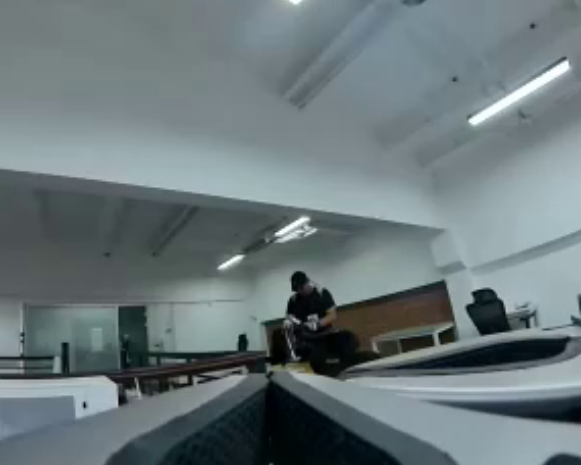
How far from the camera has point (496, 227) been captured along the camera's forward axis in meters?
3.970

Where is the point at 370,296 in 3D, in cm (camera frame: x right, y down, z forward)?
(141.0, 113.8, 536.7)

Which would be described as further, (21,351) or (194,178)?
(21,351)

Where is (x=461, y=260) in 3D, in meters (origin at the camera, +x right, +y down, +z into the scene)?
(2.464, 0.407, 4.186)

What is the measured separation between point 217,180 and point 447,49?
8.795 ft

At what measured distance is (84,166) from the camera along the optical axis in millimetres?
1710

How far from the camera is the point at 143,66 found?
7.284 feet

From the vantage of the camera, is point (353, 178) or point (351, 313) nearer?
point (353, 178)

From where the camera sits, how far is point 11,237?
4.188 meters

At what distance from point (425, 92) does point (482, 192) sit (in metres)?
1.766

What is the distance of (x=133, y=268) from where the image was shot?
17.843ft

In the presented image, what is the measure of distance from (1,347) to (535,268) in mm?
8472

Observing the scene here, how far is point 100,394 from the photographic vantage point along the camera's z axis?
82.7 centimetres

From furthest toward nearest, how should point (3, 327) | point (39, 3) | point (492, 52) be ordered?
point (3, 327) → point (492, 52) → point (39, 3)

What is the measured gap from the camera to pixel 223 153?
245.0cm

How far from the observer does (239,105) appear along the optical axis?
107.70 inches

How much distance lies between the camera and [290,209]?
2.765 meters

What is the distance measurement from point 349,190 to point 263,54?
1669 millimetres

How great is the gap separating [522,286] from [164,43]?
202.33 inches

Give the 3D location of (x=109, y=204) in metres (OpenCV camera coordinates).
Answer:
(-2.641, -0.389, 4.022)

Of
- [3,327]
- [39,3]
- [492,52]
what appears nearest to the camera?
[39,3]

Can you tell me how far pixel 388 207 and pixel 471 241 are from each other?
1.638m

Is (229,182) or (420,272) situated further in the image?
(420,272)
